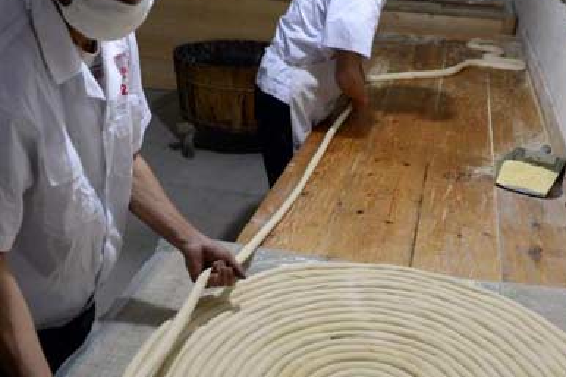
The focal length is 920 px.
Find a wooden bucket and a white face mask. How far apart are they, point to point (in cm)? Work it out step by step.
Wooden bucket: pixel (219, 91), depth ≈ 404.1 cm
White face mask: pixel (100, 11), depth ≈ 141.0 cm
Difference in the image plane ≈ 32.9 cm
Depth difference = 404.1 - 141.0 = 263.1 cm
Straight-line distance = sqrt(difference in the image plane^2 + depth difference^2) = sqrt(32.9^2 + 263.1^2) = 265.1 cm
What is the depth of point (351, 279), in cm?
184.5
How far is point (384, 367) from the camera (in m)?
1.611
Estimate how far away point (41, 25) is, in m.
1.397
